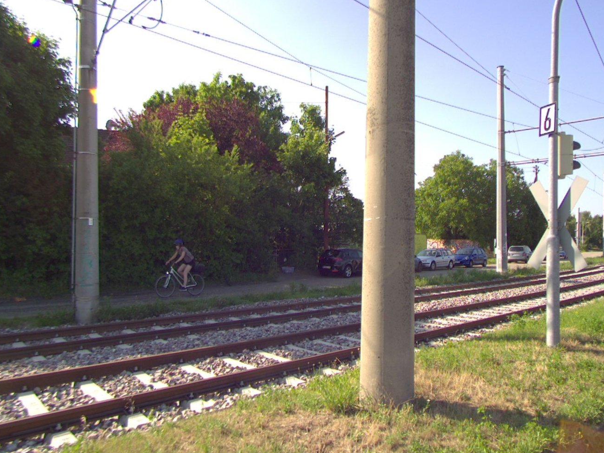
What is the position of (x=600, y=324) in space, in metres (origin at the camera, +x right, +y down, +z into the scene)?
(4.83, 1.52, 7.50)

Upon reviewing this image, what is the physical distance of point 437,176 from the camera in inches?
2386

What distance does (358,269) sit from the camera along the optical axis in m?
23.7

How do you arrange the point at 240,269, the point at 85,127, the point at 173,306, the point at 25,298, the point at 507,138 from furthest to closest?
the point at 507,138 > the point at 240,269 > the point at 25,298 > the point at 173,306 > the point at 85,127

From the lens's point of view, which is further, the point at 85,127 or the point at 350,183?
the point at 350,183

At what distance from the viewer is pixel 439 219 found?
6597 cm

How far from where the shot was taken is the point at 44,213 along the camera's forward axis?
15.9 meters

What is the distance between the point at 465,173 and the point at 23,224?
2068 inches

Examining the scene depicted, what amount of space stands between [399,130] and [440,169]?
5740 cm

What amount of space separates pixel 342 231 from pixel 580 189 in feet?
69.9

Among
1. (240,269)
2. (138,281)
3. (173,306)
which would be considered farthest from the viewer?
(240,269)

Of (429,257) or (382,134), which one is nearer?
(382,134)

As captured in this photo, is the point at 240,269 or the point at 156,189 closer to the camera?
the point at 156,189

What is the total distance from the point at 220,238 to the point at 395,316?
34.6ft

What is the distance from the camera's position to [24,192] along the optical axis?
1497 centimetres

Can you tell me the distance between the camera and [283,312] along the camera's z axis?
11.9m

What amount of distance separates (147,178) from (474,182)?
51232mm

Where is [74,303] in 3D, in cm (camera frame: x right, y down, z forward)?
(-488, 160, 969)

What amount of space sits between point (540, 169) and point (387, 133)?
65358mm

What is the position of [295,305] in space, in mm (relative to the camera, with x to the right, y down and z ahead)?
(-169, 2066, 12471)

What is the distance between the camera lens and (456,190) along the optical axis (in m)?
57.3

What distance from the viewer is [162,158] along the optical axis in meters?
17.9

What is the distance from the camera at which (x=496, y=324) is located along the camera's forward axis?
373 inches
